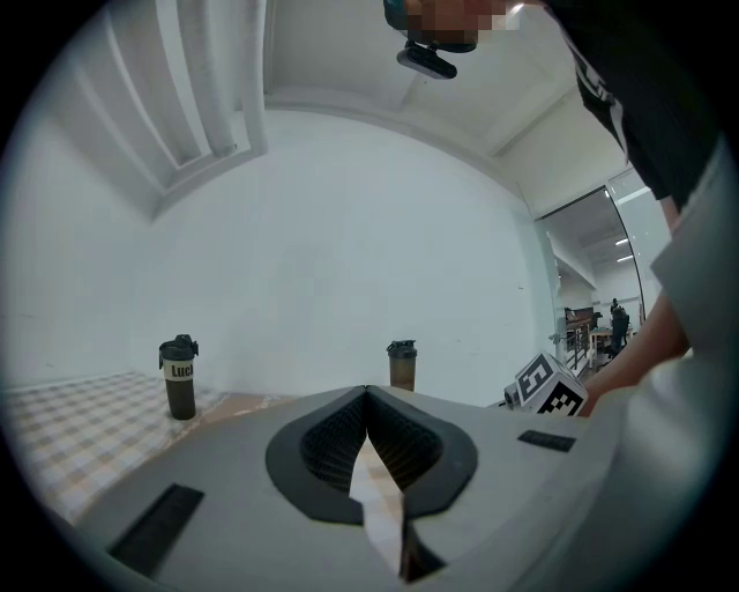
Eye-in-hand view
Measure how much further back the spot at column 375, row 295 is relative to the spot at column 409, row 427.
68.1 cm

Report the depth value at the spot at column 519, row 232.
131.9 cm

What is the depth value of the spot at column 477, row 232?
106.3 cm

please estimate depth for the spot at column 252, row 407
41.8 cm

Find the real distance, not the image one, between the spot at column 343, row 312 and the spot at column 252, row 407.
46.2 cm

